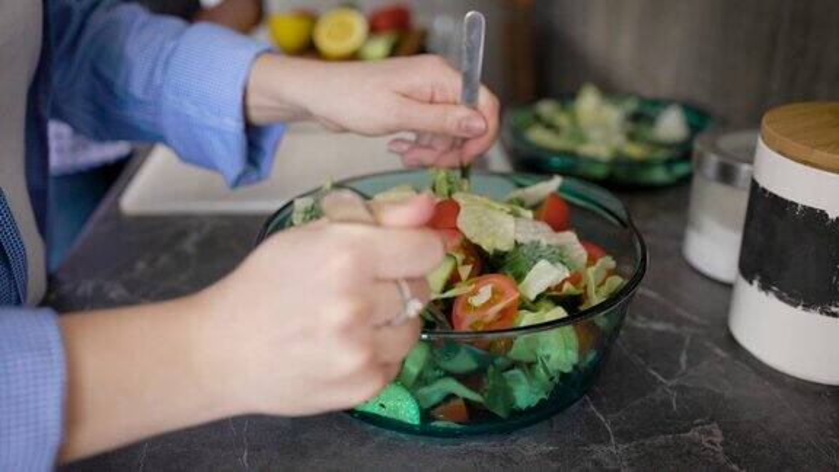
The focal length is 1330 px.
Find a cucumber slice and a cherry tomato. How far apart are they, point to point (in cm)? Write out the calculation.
Cucumber slice: pixel (394, 405), depth ~ 82.8 cm
Cherry tomato: pixel (490, 308), depth ~ 82.6 cm
Gap in the image plane ~ 8.5 cm
Depth gap = 82.8 - 82.6 = 0.2 cm
Total distance = sqrt(gap in the image plane**2 + depth gap**2) = sqrt(8.5**2 + 0.2**2) = 8.5 cm
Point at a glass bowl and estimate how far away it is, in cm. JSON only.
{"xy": [516, 351], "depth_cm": 80.1}
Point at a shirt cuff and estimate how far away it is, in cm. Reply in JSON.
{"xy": [216, 105], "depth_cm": 100.5}
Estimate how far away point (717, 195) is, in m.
1.026
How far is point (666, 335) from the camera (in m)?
0.979
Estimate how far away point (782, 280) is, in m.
0.868
